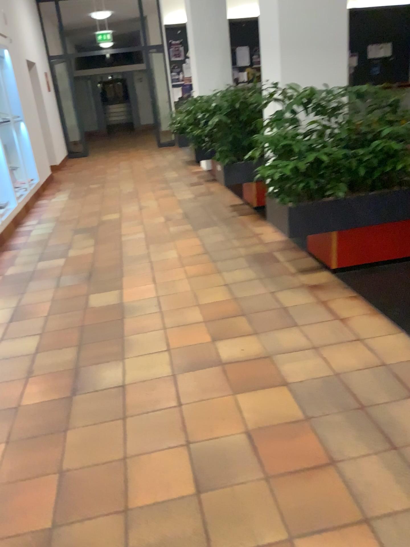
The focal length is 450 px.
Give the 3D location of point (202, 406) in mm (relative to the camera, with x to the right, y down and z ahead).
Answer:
(-5, 617, 2027)

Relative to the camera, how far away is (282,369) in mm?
2215

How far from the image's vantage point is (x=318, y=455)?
169 centimetres

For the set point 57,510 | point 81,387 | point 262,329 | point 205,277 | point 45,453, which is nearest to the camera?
point 57,510

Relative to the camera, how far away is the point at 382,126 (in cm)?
292

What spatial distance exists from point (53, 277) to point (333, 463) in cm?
278

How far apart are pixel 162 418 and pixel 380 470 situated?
34.9 inches

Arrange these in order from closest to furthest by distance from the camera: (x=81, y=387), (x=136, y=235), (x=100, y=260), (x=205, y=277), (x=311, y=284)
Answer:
(x=81, y=387), (x=311, y=284), (x=205, y=277), (x=100, y=260), (x=136, y=235)

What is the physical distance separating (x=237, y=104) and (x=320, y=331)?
2990 mm

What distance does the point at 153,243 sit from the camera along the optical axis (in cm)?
425

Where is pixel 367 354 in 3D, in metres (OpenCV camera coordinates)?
(0.81, 0.43, 2.24)

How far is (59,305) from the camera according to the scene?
127 inches

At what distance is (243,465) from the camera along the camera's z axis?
1684mm

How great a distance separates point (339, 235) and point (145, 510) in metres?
2.22

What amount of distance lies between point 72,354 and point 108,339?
0.22 meters

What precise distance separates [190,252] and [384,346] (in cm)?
201

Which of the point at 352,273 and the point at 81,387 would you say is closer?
the point at 81,387

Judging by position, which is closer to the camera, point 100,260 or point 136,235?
point 100,260

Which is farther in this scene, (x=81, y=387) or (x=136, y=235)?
(x=136, y=235)

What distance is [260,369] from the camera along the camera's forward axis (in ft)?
7.32

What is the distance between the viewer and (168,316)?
286 centimetres

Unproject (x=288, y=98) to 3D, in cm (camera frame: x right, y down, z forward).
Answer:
(60, -120, 324)

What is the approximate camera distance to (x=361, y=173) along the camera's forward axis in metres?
2.92
